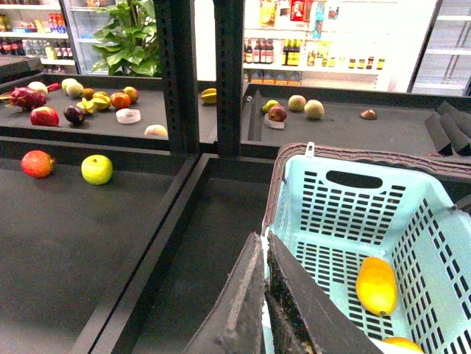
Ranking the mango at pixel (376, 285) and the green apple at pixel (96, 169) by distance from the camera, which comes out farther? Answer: The green apple sits farther back.
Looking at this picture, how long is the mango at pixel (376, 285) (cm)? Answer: 10.4 centimeters end to end.
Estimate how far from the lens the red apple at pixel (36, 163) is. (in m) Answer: The camera is 0.847 meters from the red apple at pixel (36, 163).
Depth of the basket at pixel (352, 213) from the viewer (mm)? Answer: 598 millimeters, roughly.
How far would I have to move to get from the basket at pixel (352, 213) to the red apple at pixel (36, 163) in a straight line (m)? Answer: About 0.864 meters apart.
